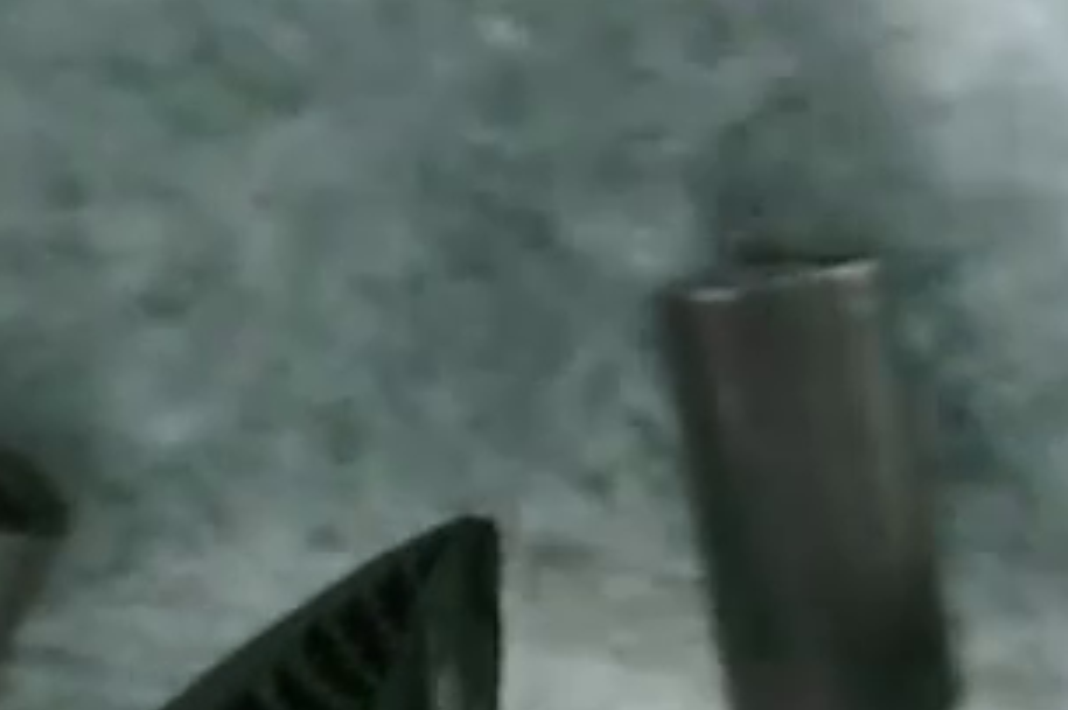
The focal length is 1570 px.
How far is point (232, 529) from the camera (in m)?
0.128
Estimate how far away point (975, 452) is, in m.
0.126
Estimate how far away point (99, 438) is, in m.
0.128
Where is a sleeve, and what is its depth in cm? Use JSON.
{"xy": [817, 501], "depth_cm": 11.8}
